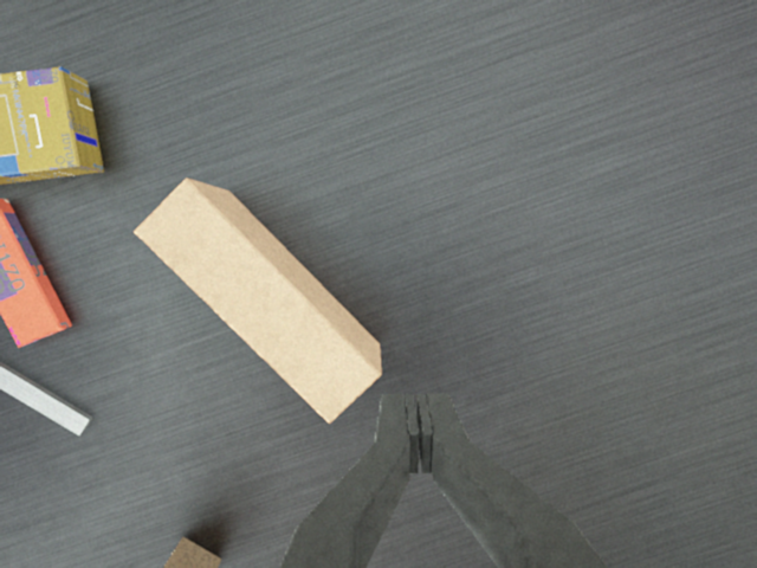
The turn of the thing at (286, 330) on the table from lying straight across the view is 46°.
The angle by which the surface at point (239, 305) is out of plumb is 90°.
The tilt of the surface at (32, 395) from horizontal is 1°.
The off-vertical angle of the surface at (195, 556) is 0°.
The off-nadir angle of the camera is 6°.
